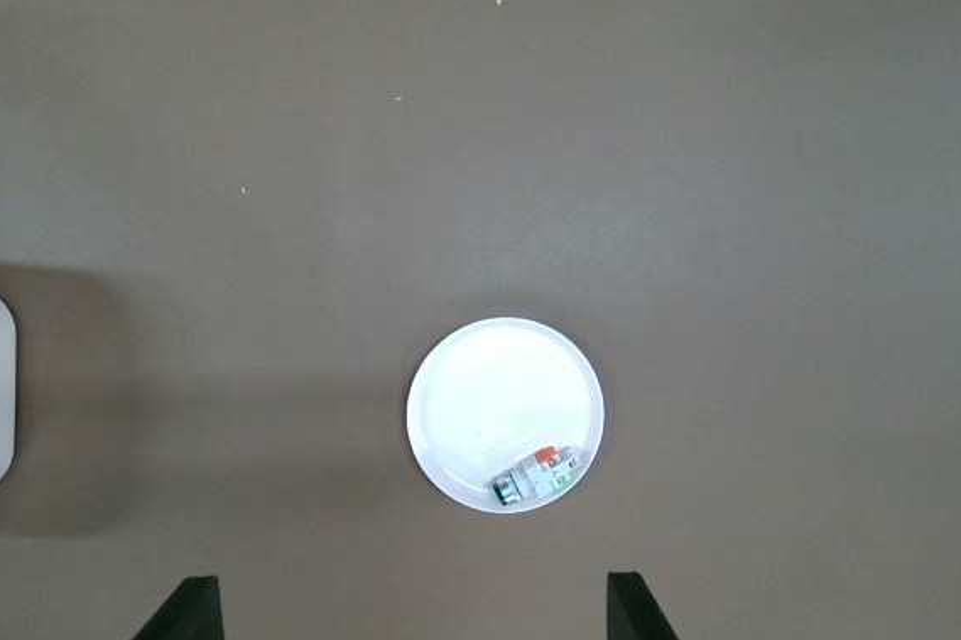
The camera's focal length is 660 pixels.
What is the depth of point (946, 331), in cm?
62.8
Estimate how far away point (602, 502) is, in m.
0.636
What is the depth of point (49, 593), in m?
0.634
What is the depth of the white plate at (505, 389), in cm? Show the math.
Actual size ≈ 18.5 cm
Edge pixels: (407, 415), (603, 415)
Apparent size = 603 - 407 = 196 px
Depth = focal length × actual size / apparent size = 660 × 18.5 / 196 = 62.3 cm
